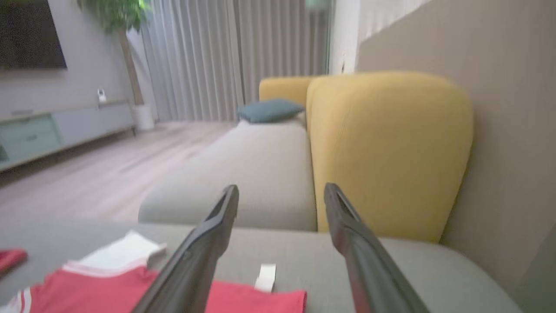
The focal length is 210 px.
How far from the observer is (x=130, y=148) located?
95.05 inches

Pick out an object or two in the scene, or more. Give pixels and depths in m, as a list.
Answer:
- jersey (108, 286): 0.318 m

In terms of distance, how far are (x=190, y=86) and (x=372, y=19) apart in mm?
3172

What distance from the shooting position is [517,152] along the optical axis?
358mm

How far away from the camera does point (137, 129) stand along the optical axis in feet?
10.419

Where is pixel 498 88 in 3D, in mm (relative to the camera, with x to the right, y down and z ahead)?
(430, -166, 396)

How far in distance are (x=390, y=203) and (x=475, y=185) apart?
17.8cm

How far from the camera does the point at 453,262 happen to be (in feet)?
1.253

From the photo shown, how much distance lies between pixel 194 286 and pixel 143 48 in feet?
15.127

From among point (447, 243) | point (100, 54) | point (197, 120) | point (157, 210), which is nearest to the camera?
point (447, 243)

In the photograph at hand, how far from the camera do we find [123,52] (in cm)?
291.2

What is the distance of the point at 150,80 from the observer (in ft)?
12.062

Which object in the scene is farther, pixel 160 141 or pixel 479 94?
pixel 160 141

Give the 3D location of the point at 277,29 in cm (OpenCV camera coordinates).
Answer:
(-1.6, -221.2, 324.4)

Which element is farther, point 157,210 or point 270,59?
point 270,59

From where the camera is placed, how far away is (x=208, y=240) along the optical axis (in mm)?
76

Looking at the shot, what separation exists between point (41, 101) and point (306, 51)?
334.5 centimetres

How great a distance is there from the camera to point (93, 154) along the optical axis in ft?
7.237
